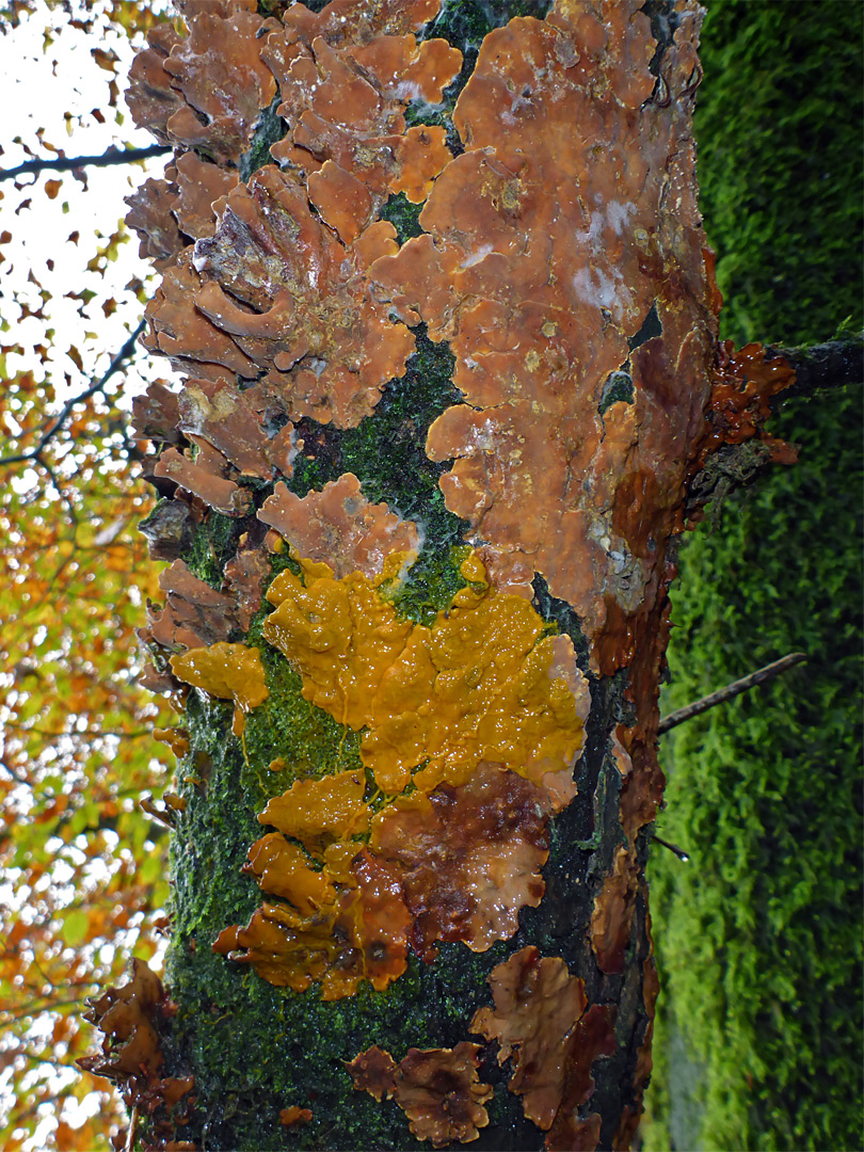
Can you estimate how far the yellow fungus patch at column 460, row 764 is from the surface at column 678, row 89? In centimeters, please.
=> 17.3 cm
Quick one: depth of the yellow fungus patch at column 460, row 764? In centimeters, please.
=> 18.4 cm
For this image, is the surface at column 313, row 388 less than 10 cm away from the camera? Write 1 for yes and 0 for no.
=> 0
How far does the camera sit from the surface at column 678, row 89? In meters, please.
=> 0.211 m
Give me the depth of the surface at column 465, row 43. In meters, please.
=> 0.195 m
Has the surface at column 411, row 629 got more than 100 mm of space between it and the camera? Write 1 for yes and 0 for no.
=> 1
